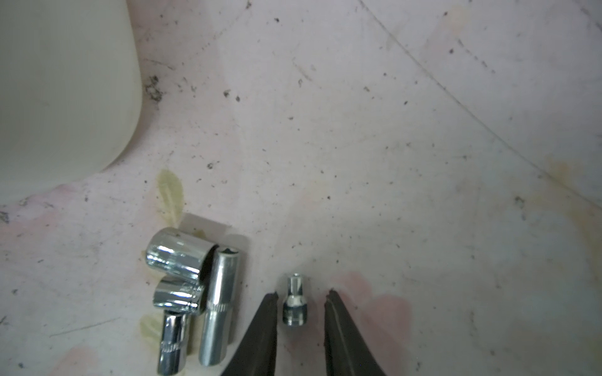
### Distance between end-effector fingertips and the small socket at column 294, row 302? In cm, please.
0.2

